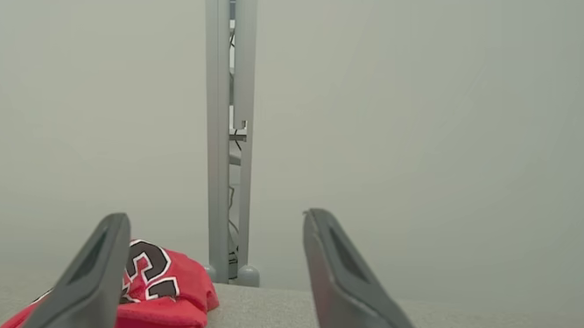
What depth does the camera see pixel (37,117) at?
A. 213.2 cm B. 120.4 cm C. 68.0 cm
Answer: C.
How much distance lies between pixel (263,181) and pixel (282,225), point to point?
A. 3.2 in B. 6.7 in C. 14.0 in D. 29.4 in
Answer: A.
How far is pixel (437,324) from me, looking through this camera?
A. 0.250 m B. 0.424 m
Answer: B.
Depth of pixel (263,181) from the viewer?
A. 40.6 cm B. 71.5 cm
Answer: B.
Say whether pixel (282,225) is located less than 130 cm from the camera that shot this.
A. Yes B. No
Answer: A.
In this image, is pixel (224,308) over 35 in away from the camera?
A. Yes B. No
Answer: B.
